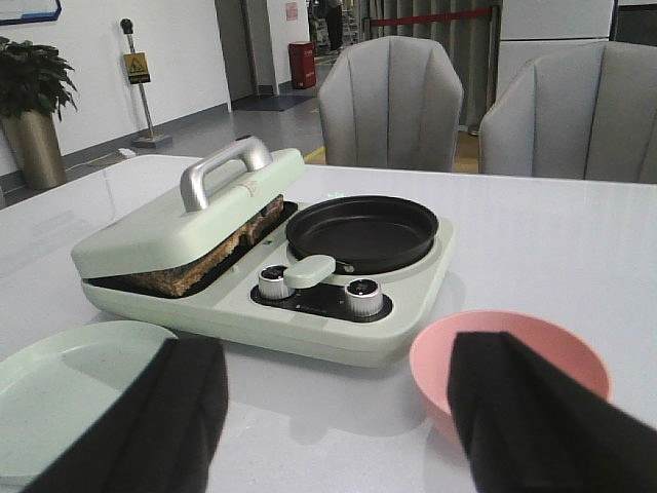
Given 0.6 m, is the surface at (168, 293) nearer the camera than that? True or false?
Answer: true
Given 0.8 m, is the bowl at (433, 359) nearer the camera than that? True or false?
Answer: true
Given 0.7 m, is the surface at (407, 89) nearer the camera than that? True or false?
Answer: false
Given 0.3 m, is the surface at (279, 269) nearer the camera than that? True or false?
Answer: false
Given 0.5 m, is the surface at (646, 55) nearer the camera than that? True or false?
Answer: false
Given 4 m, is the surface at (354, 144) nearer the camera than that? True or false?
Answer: true
